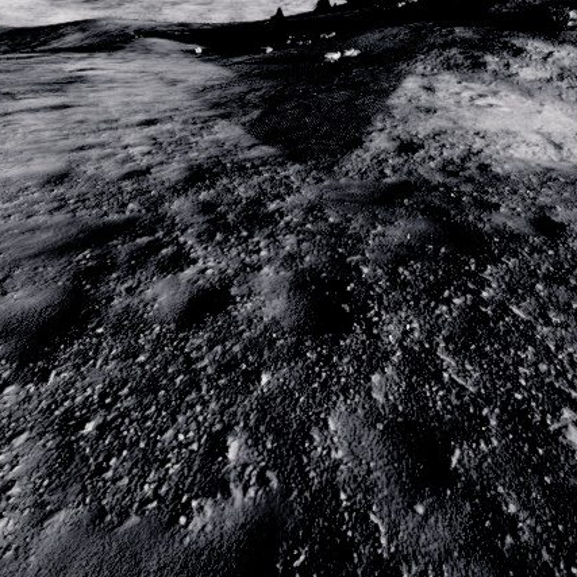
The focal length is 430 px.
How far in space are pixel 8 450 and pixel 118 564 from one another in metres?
0.97

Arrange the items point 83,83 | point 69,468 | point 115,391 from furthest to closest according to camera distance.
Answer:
point 83,83, point 115,391, point 69,468

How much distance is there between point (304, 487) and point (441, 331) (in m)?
1.70

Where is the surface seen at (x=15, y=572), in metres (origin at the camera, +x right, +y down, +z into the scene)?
(-1.17, 1.21, 1.88)

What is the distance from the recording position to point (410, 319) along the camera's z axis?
3.53 m

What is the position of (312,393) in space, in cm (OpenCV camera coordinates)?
(15, 66, 281)

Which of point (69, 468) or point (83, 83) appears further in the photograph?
point (83, 83)

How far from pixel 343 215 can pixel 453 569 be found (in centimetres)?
410

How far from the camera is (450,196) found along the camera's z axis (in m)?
6.13

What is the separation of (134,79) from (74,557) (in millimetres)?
17278

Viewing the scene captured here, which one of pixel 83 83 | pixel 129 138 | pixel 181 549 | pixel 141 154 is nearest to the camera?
pixel 181 549

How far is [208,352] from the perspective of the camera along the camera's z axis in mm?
3144

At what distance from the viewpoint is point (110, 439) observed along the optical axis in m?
2.47

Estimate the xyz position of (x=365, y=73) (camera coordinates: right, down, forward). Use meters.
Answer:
(2.82, -7.95, 15.57)

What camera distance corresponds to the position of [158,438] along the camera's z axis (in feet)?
8.16

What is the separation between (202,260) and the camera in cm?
435

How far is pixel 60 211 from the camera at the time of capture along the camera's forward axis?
17.5ft

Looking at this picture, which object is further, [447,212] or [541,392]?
[447,212]

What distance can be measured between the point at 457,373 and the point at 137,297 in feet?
8.49

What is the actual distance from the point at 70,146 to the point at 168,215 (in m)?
4.03

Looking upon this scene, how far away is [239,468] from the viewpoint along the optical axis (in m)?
2.34

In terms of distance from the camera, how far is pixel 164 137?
886 cm
